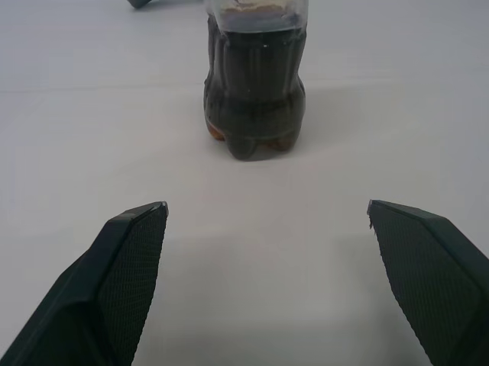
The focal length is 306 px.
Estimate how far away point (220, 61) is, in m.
0.150
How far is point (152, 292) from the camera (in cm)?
8.7
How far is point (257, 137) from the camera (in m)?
0.170
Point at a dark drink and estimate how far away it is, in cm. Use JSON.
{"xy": [254, 92], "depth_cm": 15.4}
